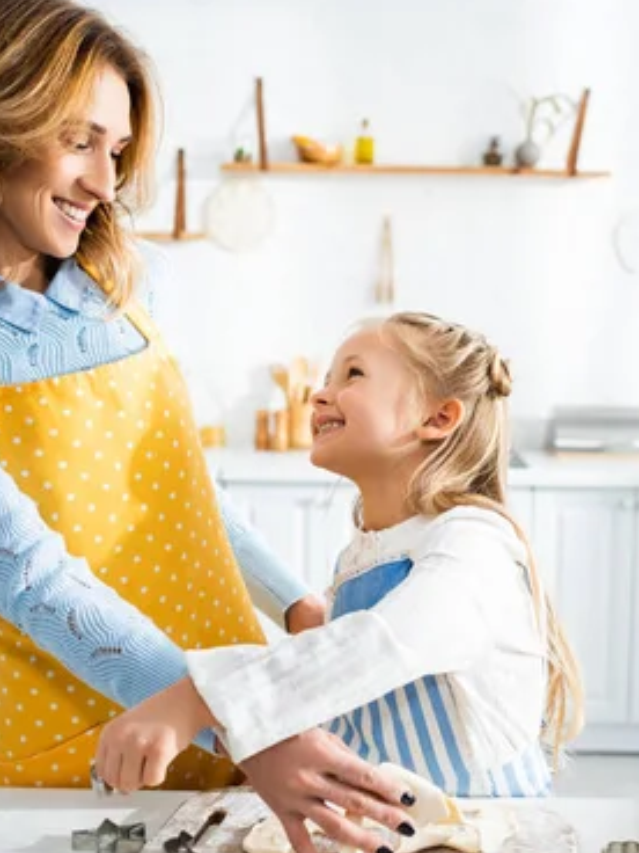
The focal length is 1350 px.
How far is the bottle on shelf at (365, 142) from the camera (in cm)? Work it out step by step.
Edges: (364, 119), (364, 165)
True size: about 14.5 cm
Size in pixels = 165 - 119 = 46 px
Distance from the camera = focal length * true size / size in pixels = 1350 * 14.5 / 46 = 425.5 cm
